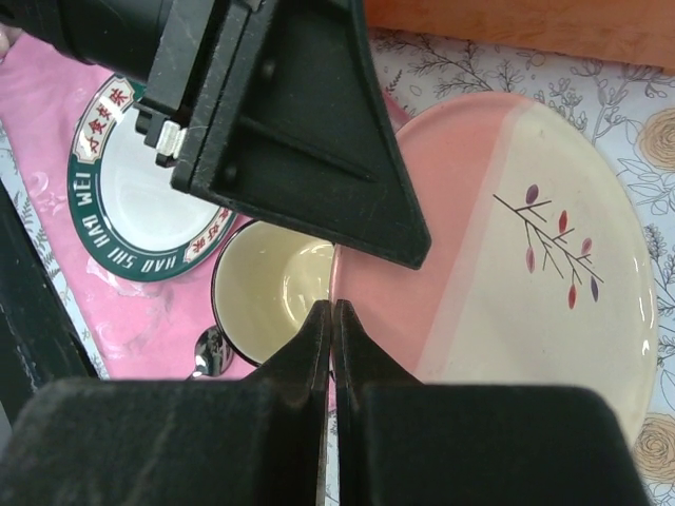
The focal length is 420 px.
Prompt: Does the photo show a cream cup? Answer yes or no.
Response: Yes

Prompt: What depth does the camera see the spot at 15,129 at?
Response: 43.2 centimeters

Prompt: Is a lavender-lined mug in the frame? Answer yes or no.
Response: No

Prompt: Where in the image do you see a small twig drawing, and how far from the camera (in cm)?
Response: 545,233, 18.4 centimeters

